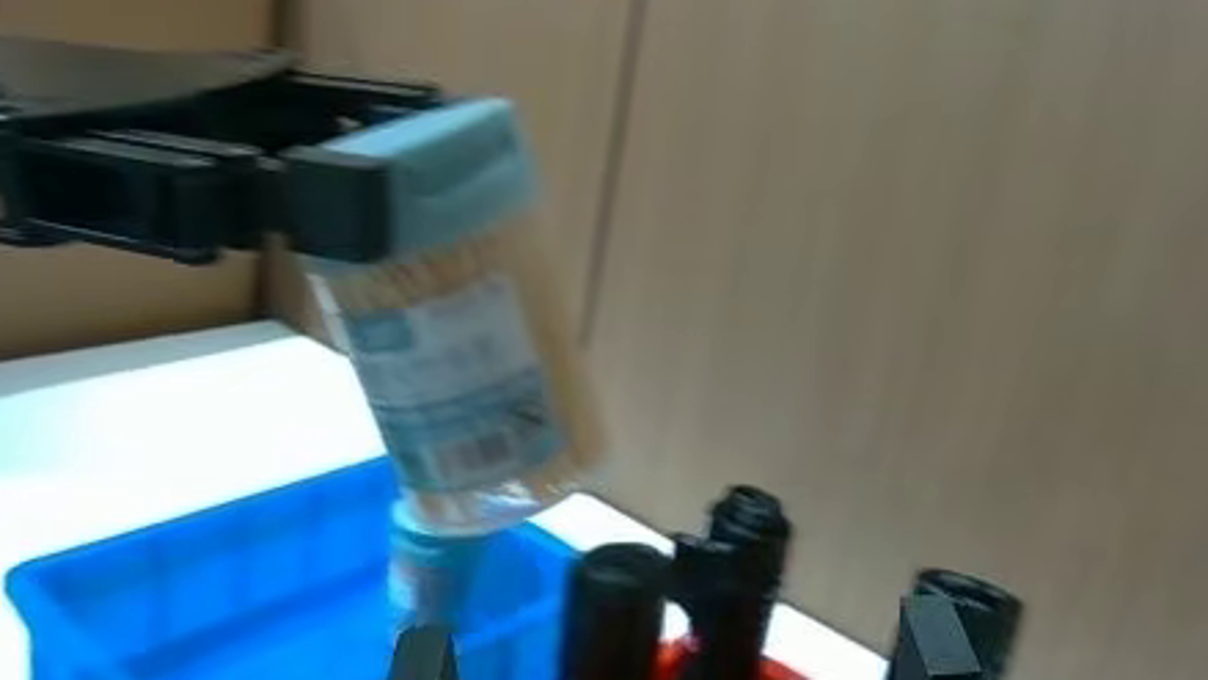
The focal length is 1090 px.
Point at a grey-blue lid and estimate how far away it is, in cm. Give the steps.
Location: (458, 163)
Opposite edges: (414, 115), (456, 240)
Apparent size = sqrt((456 - 414)^2 + (240 - 115)^2) = 132 px
Physical size: about 2.6 cm
Depth = focal length * physical size / apparent size = 1090 * 2.6 / 132 = 21.5 cm
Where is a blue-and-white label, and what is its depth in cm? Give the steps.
Location: (452, 373)
Opposite edges: (378, 415), (537, 362)
Apparent size = sqrt((537 - 378)^2 + (415 - 362)^2) = 168 px
Physical size: about 3.4 cm
Depth = focal length * physical size / apparent size = 1090 * 3.4 / 168 = 22.1 cm
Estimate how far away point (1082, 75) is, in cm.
55.7
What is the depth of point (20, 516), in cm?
65.4
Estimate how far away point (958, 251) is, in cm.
61.1
